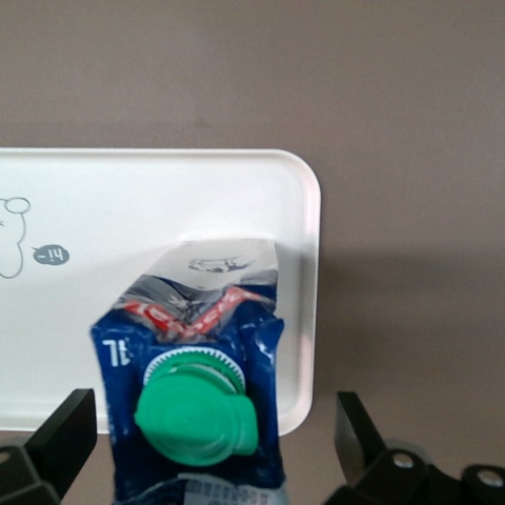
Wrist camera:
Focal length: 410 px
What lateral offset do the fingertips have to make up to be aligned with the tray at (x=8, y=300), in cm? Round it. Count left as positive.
17

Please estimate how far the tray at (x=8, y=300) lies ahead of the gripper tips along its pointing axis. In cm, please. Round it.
16

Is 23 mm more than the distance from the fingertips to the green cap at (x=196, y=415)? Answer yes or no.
no

